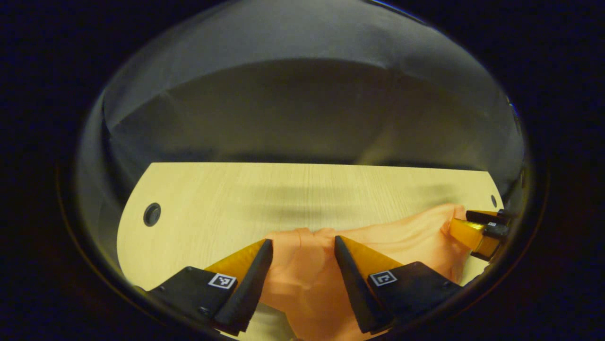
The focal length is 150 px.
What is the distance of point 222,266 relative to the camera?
0.083 meters

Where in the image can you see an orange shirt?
(392, 241)

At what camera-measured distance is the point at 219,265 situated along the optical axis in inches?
3.25

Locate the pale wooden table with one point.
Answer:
(227, 199)
